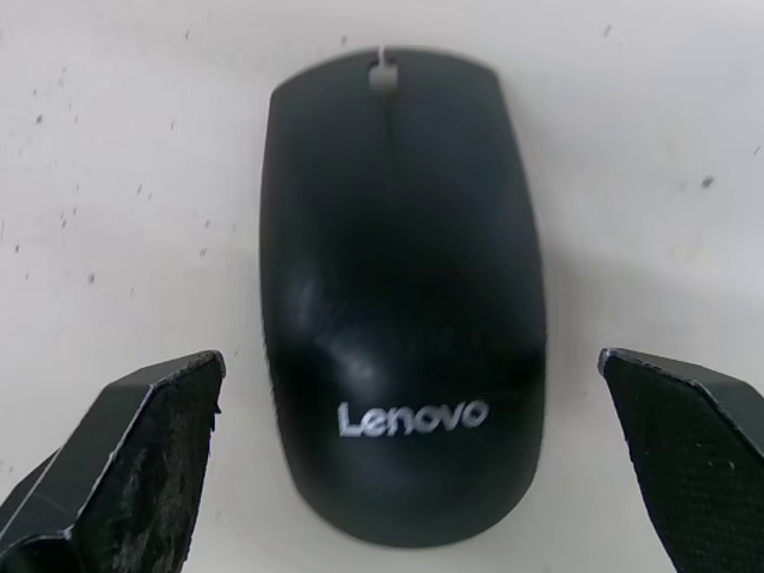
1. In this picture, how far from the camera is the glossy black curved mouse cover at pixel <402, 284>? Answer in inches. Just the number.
3.9
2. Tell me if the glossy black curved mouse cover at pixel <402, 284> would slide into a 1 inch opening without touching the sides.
Nope.
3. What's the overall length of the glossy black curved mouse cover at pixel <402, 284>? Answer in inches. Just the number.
3.6
